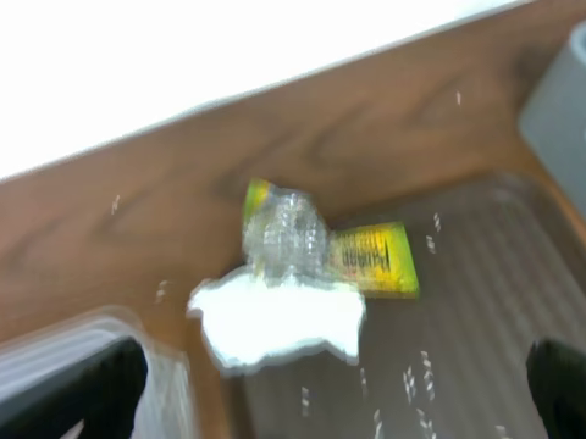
### How much do the fingers need to go left or right to get in line with the white tissue?
5.3 cm to the left.

### Say the depth of the white tissue.
29.4 cm.

